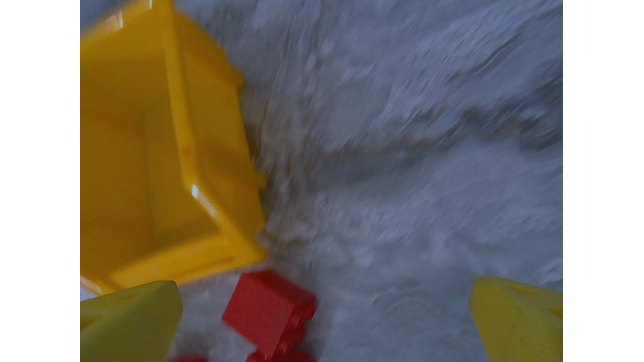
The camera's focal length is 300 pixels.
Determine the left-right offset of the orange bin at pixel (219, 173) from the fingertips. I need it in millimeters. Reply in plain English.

61 mm to the left.

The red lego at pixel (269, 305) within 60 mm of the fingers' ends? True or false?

false

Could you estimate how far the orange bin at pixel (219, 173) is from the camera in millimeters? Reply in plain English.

Roughly 174 mm from the viewpoint.

